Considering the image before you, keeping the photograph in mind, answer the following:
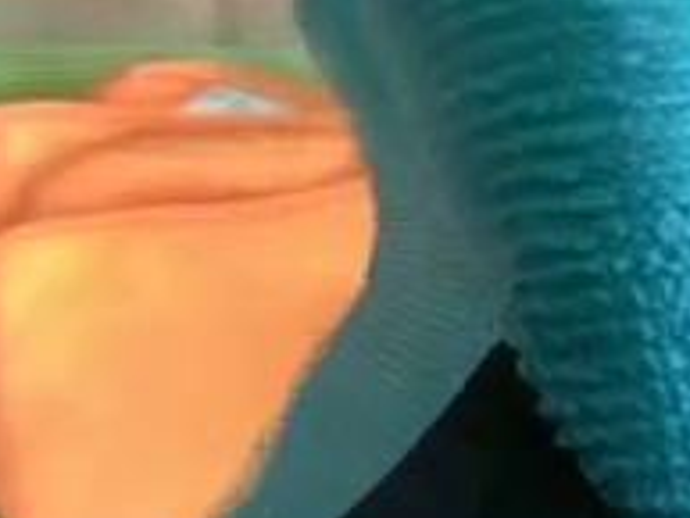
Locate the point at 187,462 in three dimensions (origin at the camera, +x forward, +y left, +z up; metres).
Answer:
(0.275, 0.034, -0.045)

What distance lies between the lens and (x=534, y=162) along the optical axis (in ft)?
0.251

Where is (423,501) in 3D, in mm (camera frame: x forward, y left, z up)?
(66, -5, -13)

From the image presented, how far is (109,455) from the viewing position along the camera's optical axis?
271 millimetres

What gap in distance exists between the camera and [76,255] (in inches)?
10.42

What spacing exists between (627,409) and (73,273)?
0.678 feet

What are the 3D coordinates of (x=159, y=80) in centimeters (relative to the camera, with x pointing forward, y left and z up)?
(28.1, 4.3, 4.3)

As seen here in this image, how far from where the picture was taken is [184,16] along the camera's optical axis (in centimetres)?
32.8

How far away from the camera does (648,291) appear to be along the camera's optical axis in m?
0.074

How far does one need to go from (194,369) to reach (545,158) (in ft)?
0.678

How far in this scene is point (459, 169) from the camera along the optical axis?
3.22 inches

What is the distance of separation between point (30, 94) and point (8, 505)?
0.103 metres

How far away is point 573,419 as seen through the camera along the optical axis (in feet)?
0.241

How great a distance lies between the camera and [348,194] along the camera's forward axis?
29.3 centimetres

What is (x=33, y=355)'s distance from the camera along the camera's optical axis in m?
0.267
